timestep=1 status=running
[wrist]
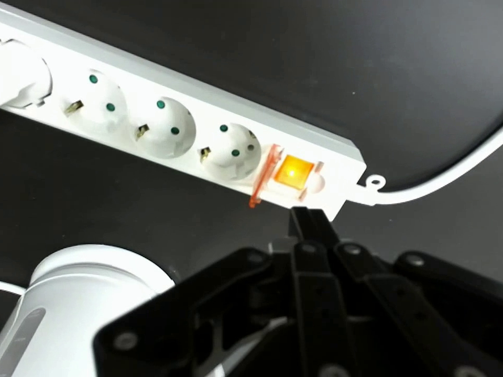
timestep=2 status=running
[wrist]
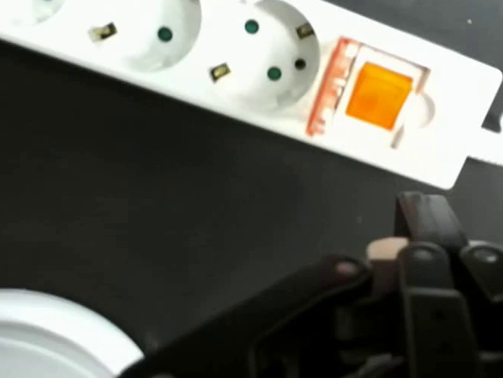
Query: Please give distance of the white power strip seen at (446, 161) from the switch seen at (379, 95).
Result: 3.8 cm
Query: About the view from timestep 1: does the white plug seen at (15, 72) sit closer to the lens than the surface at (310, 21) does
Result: yes
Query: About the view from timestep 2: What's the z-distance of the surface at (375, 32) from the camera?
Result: 18.5 cm
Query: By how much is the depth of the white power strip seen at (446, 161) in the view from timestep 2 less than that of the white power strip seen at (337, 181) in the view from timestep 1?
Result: 4.7 cm
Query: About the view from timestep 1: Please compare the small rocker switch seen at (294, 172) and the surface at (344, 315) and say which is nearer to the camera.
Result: the surface at (344, 315)
